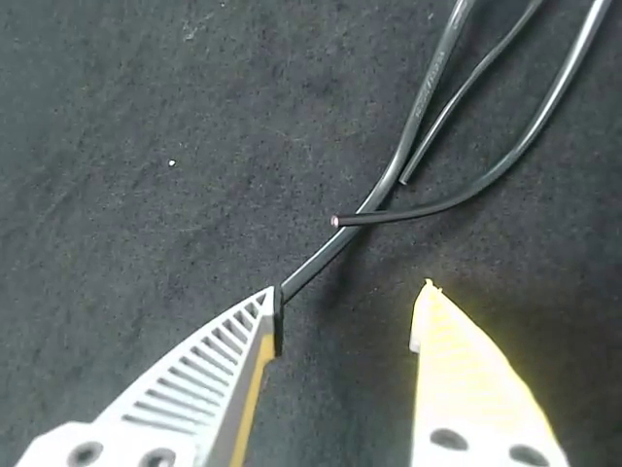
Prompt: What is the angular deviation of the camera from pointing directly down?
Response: 16°

